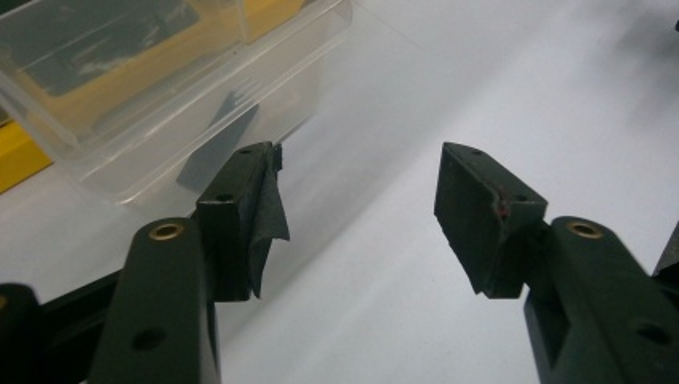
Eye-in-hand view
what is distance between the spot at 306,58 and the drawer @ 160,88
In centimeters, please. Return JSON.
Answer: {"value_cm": 13.9}
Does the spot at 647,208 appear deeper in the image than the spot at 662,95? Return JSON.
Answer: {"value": false}
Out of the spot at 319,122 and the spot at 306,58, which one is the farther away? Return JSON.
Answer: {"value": "spot at 319,122"}
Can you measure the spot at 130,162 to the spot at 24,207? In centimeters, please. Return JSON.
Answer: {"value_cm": 14.5}
